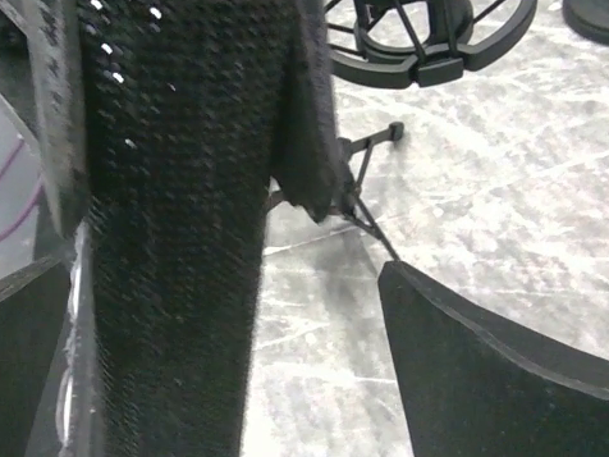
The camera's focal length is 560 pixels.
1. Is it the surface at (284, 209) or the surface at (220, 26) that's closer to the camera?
the surface at (220, 26)
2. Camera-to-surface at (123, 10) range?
0.082 m
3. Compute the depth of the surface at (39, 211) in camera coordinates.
0.560 m
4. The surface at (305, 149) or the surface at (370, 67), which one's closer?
the surface at (305, 149)
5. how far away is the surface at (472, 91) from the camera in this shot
0.516 m
